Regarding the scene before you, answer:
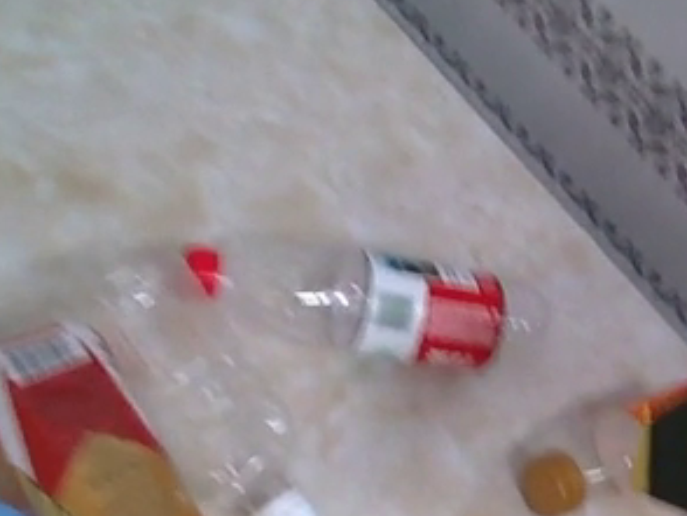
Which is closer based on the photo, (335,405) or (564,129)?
(335,405)

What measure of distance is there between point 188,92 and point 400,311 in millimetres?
240

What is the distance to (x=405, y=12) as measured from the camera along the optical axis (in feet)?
2.957

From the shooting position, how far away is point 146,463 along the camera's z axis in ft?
1.371

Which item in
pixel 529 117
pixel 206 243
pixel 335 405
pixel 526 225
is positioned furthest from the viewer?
pixel 529 117

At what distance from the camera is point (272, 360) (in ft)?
1.817

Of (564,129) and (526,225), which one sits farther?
(564,129)

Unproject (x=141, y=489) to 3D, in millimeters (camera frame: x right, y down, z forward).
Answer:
(-88, 102, 409)

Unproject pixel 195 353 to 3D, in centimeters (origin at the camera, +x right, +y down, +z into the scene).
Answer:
(-8.3, 5.6, 53.6)

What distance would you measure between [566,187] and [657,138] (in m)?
0.105

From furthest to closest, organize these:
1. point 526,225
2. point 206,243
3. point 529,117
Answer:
point 529,117
point 526,225
point 206,243

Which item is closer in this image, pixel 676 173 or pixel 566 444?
pixel 566 444

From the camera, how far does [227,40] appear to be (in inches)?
28.23

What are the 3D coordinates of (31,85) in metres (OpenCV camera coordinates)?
(-0.194, -0.107, 0.620)

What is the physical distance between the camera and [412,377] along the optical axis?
1.909 feet

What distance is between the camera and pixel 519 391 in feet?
1.989

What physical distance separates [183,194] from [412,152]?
0.193 metres

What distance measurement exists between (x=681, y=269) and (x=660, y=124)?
12.5cm

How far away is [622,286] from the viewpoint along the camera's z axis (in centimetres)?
71.2

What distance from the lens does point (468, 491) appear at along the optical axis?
54.4cm

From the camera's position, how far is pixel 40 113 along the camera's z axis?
2.000 feet

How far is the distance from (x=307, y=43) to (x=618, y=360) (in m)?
0.345

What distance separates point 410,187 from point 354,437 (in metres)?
0.224
